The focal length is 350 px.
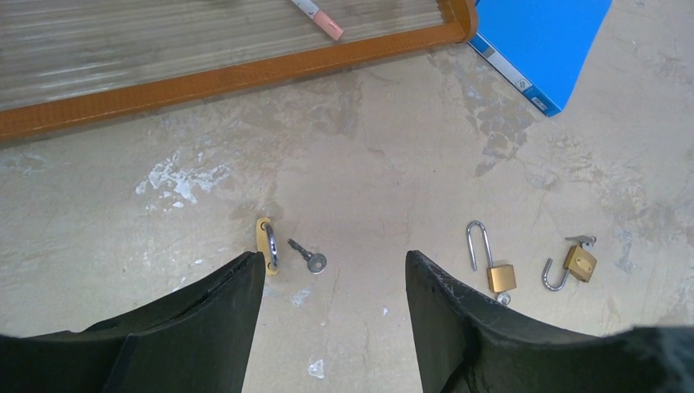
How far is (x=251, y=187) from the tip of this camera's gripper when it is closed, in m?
0.20

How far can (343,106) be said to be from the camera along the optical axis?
361 millimetres

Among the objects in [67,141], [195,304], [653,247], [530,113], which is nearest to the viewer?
[195,304]

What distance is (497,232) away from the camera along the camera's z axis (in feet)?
1.32

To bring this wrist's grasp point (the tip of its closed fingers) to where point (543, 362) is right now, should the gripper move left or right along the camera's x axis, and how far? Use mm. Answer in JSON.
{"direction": "right", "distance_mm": 33}

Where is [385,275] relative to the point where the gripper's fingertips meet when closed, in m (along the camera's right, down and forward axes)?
(0.041, 0.052, 0.210)

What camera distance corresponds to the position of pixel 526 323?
75 millimetres

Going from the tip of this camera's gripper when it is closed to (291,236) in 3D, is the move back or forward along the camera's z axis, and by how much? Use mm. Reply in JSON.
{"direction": "forward", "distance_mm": 185}

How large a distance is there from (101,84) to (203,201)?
0.13m

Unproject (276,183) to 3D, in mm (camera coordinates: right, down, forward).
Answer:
(-72, -15, 334)

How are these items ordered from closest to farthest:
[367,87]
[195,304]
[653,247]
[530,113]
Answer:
1. [195,304]
2. [367,87]
3. [530,113]
4. [653,247]

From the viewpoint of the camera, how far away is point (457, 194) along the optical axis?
392 millimetres

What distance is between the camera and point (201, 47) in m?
0.32

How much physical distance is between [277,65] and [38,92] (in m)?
0.19

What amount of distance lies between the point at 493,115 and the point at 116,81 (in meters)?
0.39

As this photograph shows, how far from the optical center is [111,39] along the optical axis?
30.0 cm

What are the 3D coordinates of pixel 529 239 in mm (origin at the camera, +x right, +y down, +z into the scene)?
(211, 47, 416)

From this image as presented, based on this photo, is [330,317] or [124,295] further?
[330,317]

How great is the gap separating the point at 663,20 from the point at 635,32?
0.07 meters

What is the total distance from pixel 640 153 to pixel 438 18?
34.6cm

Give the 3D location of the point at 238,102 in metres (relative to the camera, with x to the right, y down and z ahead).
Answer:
(-0.107, -0.091, 0.330)

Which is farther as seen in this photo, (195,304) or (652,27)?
(652,27)

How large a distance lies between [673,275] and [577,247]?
0.19 meters

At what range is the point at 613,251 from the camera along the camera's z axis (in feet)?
1.49

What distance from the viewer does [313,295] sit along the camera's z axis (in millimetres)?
335

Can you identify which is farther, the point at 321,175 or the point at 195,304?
the point at 321,175

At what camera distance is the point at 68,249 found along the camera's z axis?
0.918 ft
